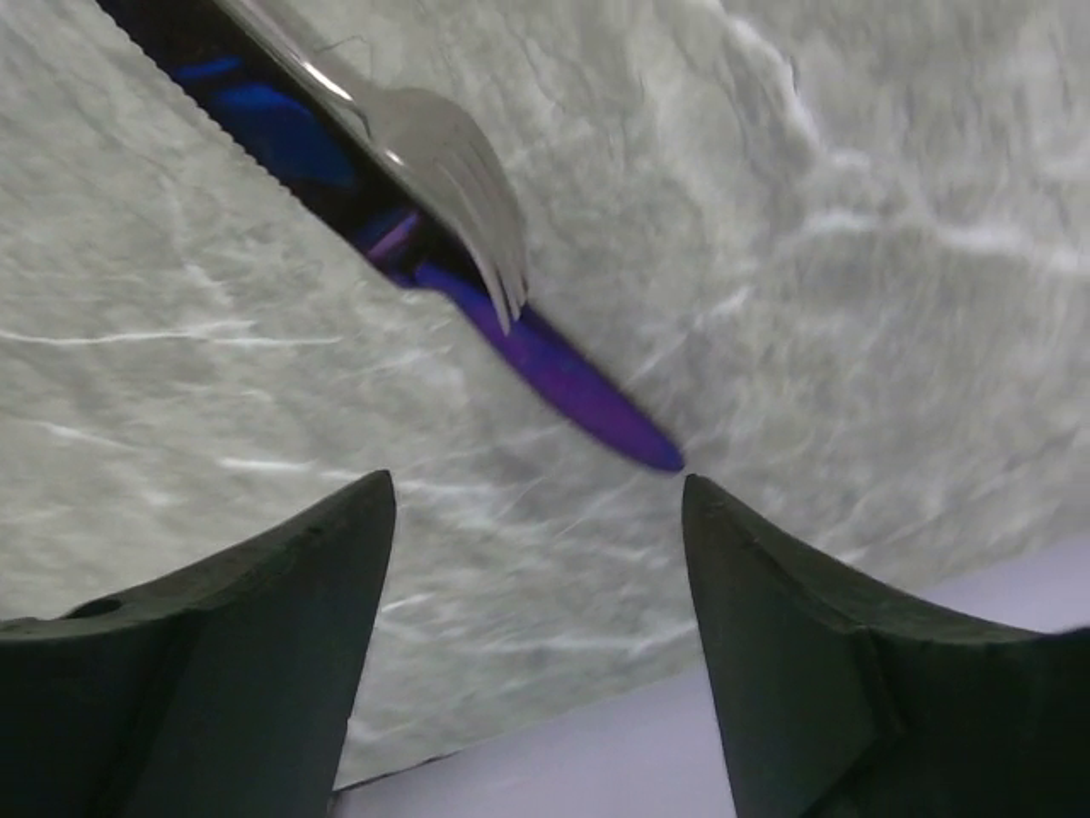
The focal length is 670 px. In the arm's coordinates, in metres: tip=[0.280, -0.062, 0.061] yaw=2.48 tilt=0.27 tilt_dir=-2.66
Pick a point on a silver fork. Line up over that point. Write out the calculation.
Silver fork: pixel (421, 135)
Going straight down, the gripper lands at: (520, 371)
Gap right in the image ≈ -0.020 m
Gap up in the image ≈ 0.064 m
Image right, in the arm's axes = (cos(yaw), sin(yaw)) = (cos(2.48), sin(2.48)) = (-0.789, 0.614)
Image up, in the arm's axes = (-sin(yaw), cos(yaw)) = (-0.614, -0.789)
Move = gap right × image right + gap up × image up = -0.020 × (-0.789, 0.614) + 0.064 × (-0.614, -0.789) = (-0.024, -0.063) m
New position = tip + move = (0.280, -0.062) + (-0.024, -0.063) = (0.256, -0.125) m
Distance to move = √((-0.024)² + (-0.063)²) = 0.067 m
Lined up already (within 0.02 m)? 0.067 ≥ 0.02, so no
